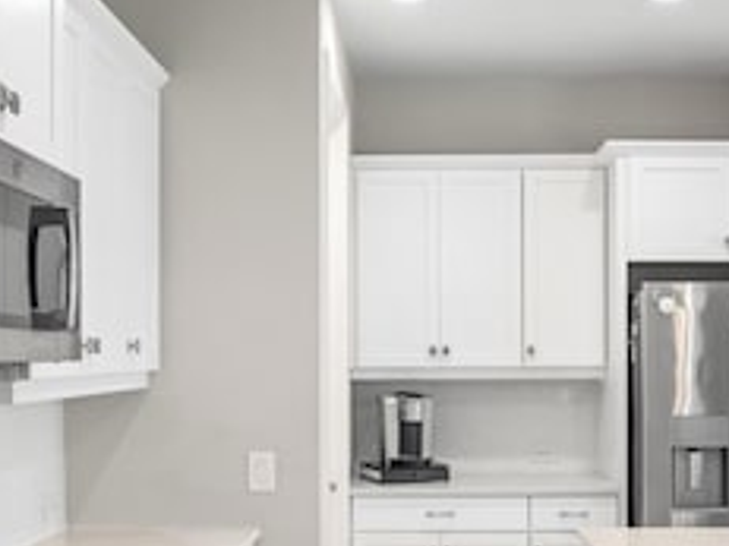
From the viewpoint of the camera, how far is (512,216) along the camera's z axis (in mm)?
4981

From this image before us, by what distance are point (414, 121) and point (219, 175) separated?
6.62 ft

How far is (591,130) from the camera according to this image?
5.38m

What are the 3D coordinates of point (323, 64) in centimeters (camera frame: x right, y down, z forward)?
(-12, -67, 374)

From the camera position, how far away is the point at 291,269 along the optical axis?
11.7 feet

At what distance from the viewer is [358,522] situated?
182 inches

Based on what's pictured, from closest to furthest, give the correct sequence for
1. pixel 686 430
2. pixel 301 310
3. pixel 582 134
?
pixel 301 310 → pixel 686 430 → pixel 582 134

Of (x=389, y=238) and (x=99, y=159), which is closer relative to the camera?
(x=99, y=159)

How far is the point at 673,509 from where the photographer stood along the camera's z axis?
4400mm

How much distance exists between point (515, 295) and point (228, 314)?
1.77m

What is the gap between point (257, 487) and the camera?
11.5 feet

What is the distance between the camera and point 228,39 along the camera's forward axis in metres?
3.66

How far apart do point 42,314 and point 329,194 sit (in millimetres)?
2231

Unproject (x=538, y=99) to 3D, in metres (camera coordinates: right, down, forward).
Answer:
(0.85, -0.82, 5.41)

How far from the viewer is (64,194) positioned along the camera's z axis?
232 centimetres

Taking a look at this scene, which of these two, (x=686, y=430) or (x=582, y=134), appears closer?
(x=686, y=430)

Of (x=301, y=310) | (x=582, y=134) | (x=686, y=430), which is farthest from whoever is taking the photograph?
(x=582, y=134)

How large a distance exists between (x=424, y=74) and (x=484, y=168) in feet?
2.18

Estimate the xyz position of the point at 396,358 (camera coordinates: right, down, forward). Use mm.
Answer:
(149, 389, 4969)

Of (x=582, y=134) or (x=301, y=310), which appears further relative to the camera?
(x=582, y=134)

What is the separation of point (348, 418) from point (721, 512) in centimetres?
168

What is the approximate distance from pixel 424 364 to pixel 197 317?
161cm
